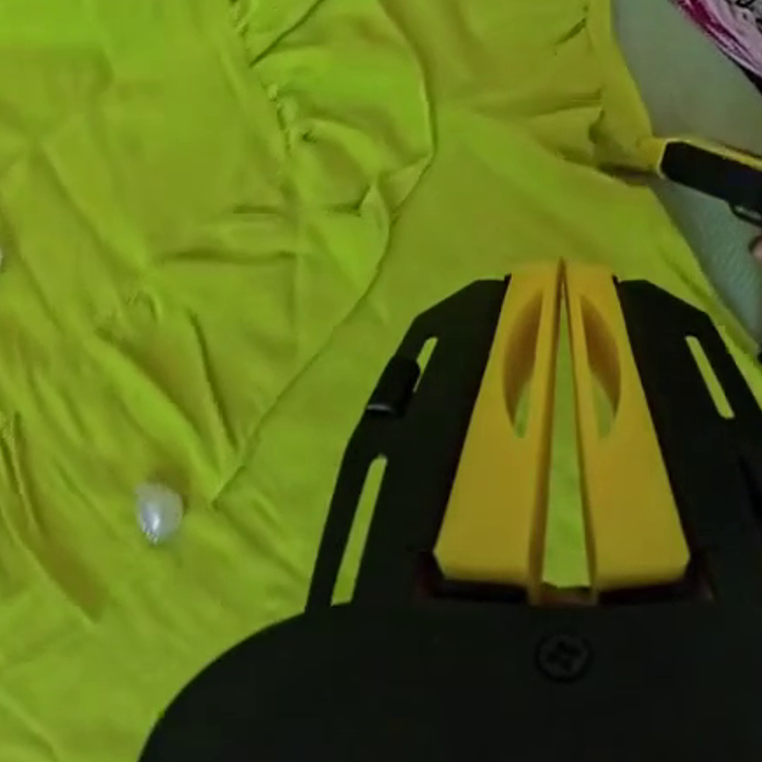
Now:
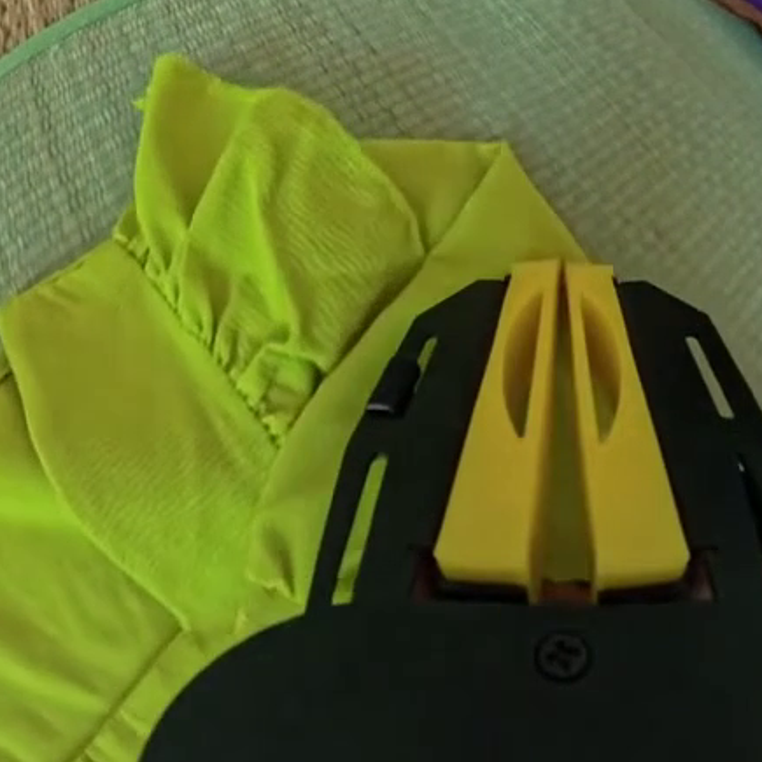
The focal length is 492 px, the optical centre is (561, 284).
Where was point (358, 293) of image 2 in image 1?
out of view
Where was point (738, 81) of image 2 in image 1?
out of view
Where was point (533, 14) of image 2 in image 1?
out of view
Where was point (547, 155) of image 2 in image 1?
out of view
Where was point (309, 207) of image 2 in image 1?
out of view
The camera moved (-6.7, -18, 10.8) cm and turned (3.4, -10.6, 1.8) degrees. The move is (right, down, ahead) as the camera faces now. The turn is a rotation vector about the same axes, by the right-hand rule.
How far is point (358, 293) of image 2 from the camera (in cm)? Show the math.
In image 1: out of view, so can't triangulate
Depth ≈ 13.1 cm
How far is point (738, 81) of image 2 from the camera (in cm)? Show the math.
In image 1: out of view, so can't triangulate
Depth ≈ 29.5 cm
